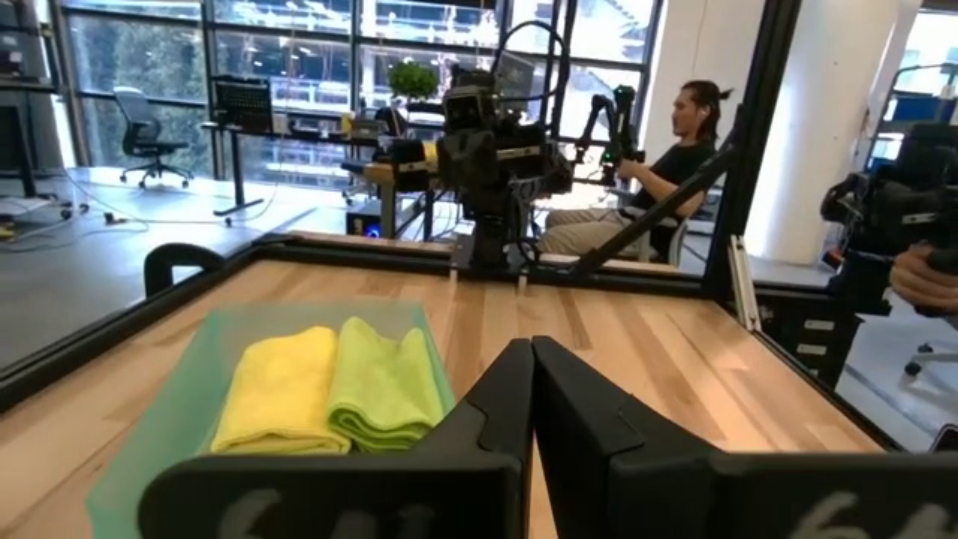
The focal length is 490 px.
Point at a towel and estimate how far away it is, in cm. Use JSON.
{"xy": [383, 396], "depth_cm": 34.0}
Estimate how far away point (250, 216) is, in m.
3.935
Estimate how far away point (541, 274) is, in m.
0.766
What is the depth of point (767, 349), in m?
0.603
